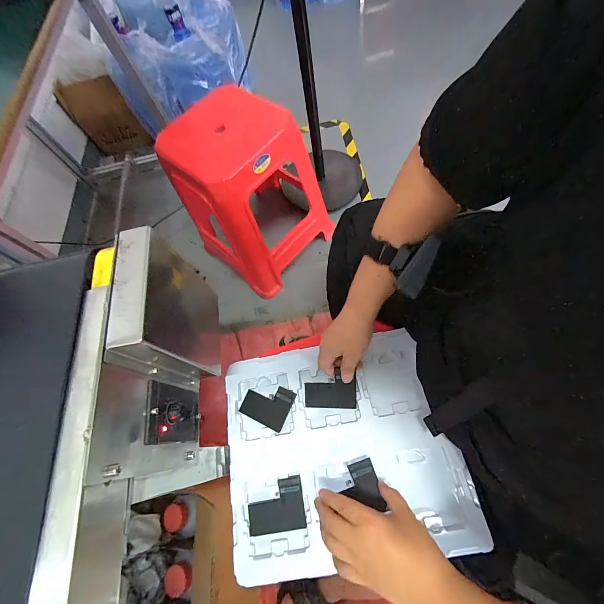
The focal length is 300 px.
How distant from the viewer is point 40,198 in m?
1.24

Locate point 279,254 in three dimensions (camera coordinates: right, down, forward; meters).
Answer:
(-0.079, -0.165, 1.056)

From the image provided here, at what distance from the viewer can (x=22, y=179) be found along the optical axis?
116.1 cm

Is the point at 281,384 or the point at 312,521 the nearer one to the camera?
the point at 312,521

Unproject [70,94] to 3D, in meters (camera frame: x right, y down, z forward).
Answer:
(-1.004, -0.902, 1.319)

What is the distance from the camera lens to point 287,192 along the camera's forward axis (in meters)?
1.25

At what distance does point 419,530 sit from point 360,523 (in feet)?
0.19

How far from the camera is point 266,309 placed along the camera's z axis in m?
1.13

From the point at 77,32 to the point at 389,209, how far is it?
1.62 m

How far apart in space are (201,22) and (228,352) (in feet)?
4.44

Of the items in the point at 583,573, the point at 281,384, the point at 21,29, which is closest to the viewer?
the point at 583,573

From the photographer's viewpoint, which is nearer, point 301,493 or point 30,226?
point 301,493

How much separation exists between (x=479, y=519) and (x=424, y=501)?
0.208ft

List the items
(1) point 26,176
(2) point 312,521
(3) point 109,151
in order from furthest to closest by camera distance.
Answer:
(3) point 109,151, (1) point 26,176, (2) point 312,521

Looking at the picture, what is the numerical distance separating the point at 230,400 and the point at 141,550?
38.5cm

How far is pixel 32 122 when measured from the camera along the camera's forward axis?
1069 mm

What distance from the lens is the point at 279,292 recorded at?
1153mm

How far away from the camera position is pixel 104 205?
1462 millimetres

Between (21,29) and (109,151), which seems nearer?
(21,29)

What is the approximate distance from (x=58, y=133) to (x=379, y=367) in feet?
5.62

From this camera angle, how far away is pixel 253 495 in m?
0.43

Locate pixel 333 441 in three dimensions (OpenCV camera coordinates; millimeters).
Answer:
(47, 202, 437)

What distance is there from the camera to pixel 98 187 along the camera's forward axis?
139.3cm
